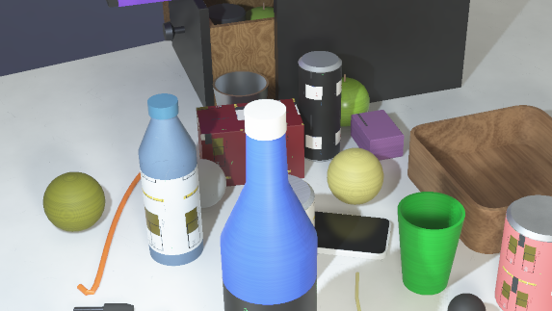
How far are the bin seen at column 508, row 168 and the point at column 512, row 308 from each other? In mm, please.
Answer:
About 274 mm apart.
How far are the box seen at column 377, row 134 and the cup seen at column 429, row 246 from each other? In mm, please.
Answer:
About 279 mm apart.
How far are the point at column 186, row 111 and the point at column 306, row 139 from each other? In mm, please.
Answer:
About 213 mm apart.
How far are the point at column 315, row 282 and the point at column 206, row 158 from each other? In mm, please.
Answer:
About 383 mm apart.
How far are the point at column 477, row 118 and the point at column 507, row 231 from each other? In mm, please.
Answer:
About 292 mm apart.
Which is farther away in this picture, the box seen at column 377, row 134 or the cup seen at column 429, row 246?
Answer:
Looks like the box.
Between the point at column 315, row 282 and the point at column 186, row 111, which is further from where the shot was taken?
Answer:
Probably the point at column 186, row 111.
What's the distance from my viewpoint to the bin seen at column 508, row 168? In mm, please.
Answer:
It's 1115 mm away.
